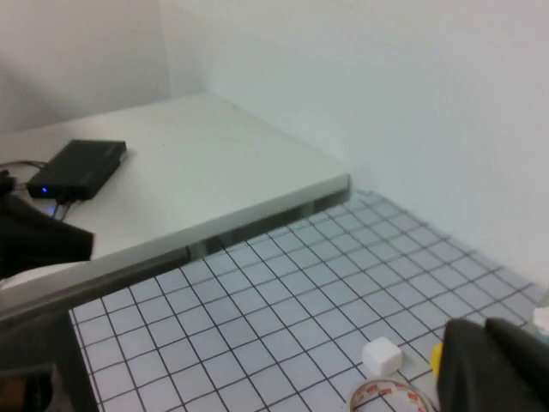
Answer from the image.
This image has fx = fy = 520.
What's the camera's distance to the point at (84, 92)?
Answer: ~142.7 centimetres
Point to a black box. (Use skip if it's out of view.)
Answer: (81, 167)
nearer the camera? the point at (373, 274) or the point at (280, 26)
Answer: the point at (373, 274)
